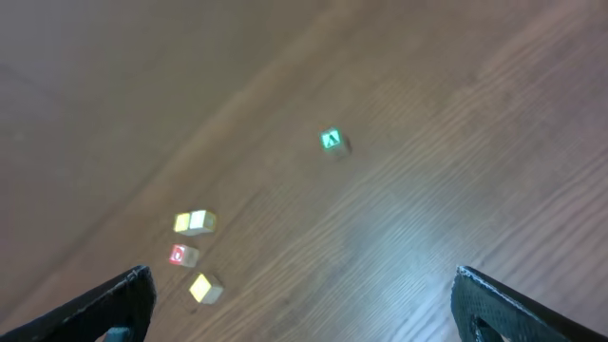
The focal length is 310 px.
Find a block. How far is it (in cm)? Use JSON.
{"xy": [205, 289], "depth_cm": 44.4}
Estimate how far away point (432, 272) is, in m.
0.340
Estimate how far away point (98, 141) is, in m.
0.591
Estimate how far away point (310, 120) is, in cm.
52.6
